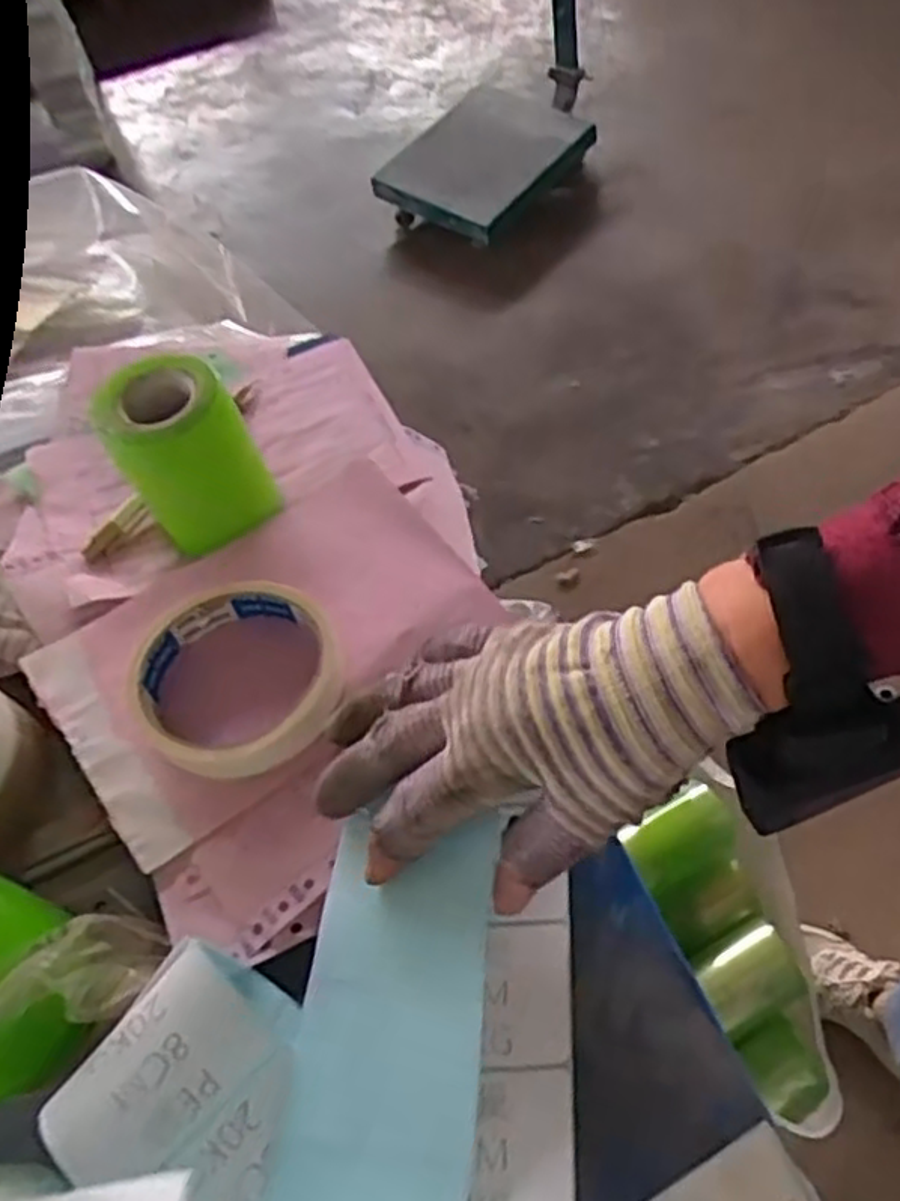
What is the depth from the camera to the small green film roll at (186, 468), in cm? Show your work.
Opposite edges: (130, 363), (239, 538)
True size parallel to the image plane ≈ 10.0 cm
Size in the image = √((239 − 130)² + (538 − 363)²) = 206 px
Focal length ≈ 940 px
Distance from the camera = focal length × true size ÷ size in the image = 940 × 10.0 ÷ 206 = 45.6 cm
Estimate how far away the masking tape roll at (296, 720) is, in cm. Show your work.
Opposite edges: (130, 680), (344, 680)
True size parallel to the image plane ≈ 9.4 cm
Size in the image = 344 − 130 = 214 px
Distance from the camera = focal length × true size ÷ size in the image = 940 × 9.4 ÷ 214 = 41.3 cm
